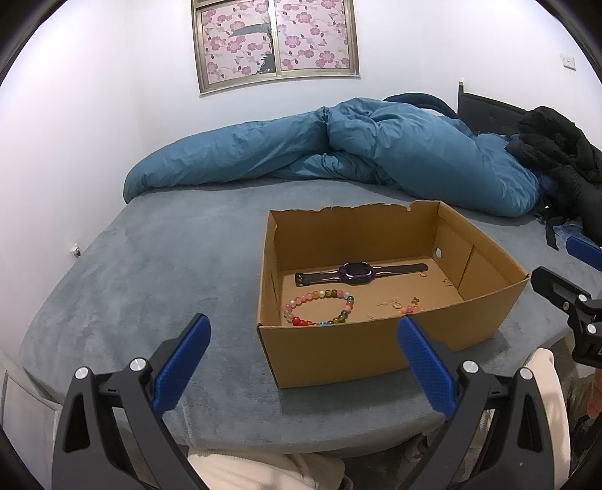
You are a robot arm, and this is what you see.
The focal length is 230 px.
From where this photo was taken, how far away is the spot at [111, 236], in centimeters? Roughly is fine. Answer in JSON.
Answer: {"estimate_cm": 53}
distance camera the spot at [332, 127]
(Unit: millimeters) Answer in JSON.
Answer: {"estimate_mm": 664}
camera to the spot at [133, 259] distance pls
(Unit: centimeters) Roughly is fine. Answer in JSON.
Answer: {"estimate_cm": 42}
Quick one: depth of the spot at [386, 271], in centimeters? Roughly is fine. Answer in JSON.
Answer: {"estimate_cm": 36}
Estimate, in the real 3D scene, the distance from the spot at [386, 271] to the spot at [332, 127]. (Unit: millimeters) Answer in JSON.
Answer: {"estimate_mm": 531}
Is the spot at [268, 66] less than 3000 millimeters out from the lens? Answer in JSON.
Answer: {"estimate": true}
